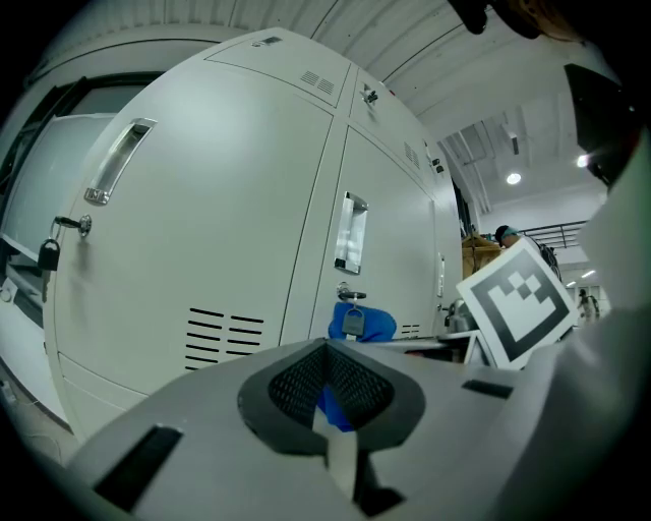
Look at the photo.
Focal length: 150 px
Say which is nearer to the lens: the cloth seen at [372, 323] or the surface at [444, 266]. -> Should be the cloth seen at [372, 323].
Give the depth of the surface at [204, 227] relative to the camera. In mm, please. A rough figure will do. -> Approximately 112 mm.
Estimate how far from the lens the surface at [428, 156] is. In mm, please. A rough figure will do. -> Looks like 416 mm.
Distance from camera: which is greater, the surface at [224, 326] or the surface at [349, 266]? -> The surface at [349, 266] lies farther out.
Of the surface at [193, 291] and the surface at [287, 324], which has the smaller depth? -> The surface at [193, 291] is closer to the camera.
How much is the distance from the surface at [444, 266] to the cloth seen at [372, 323], in mm? A rough figure will do. -> roughly 342 mm
